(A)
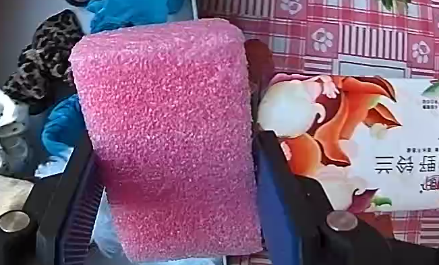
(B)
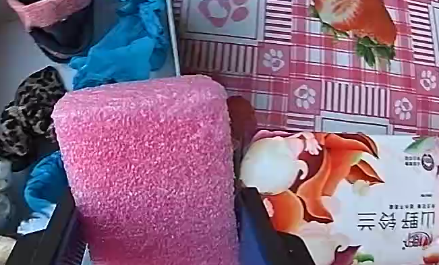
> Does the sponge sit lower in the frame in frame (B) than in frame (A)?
yes
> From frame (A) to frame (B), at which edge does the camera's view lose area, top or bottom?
bottom
